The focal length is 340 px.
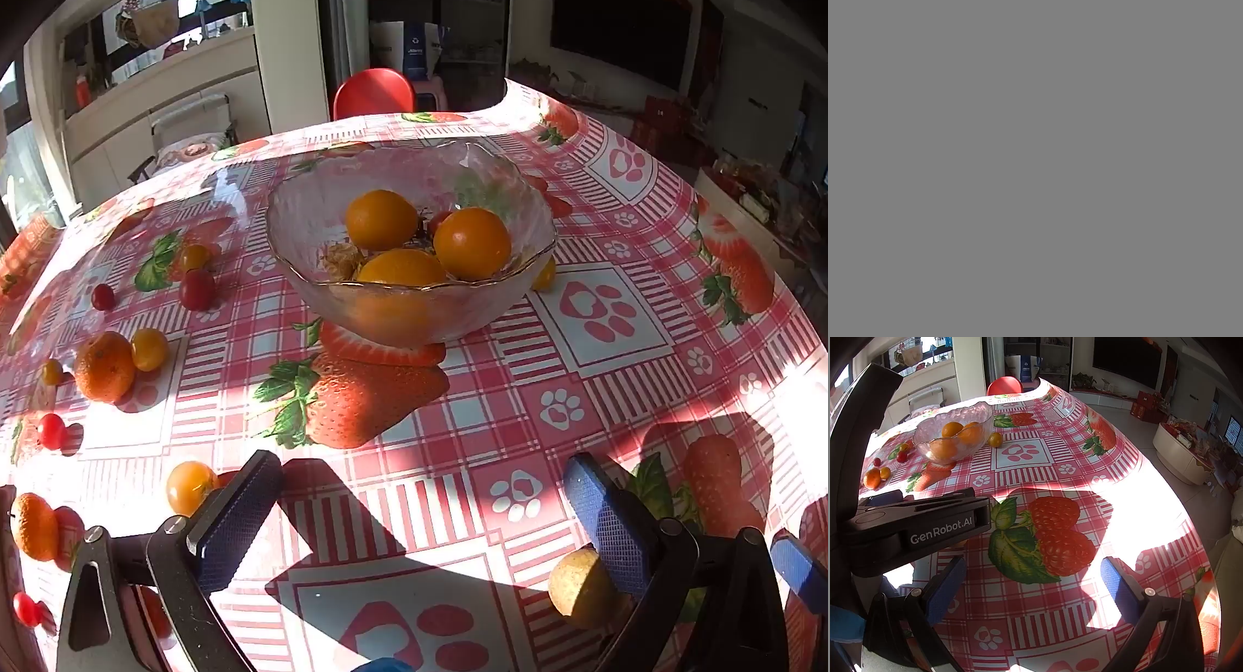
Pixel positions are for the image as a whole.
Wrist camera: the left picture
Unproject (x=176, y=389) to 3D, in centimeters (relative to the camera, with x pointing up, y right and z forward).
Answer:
(-2.3, -11.4, 13.1)

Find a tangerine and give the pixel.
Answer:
[105, 366]

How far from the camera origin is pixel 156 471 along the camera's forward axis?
105 mm

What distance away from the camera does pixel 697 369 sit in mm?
130

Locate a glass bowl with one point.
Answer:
(412,306)

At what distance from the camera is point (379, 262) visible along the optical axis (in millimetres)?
128

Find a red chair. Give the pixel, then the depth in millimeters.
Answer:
(373, 93), 975 millimeters

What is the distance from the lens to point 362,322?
118 mm

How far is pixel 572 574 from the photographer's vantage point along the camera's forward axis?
0.07 metres

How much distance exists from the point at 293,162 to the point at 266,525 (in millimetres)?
316

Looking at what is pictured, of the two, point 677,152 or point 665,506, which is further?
point 677,152

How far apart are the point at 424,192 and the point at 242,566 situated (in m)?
0.19

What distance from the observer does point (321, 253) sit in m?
0.15

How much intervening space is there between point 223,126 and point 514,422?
1637 millimetres

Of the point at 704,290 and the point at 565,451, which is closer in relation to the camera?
the point at 565,451

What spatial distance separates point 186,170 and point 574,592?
517 millimetres

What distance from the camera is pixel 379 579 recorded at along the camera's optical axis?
0.09m

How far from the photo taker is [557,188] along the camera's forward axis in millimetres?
239

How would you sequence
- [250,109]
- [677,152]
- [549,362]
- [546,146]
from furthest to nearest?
1. [677,152]
2. [250,109]
3. [546,146]
4. [549,362]

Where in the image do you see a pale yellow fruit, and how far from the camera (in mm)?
(579, 588), 66 mm

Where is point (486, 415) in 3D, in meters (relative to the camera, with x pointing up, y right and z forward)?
(-0.030, 0.027, 0.122)
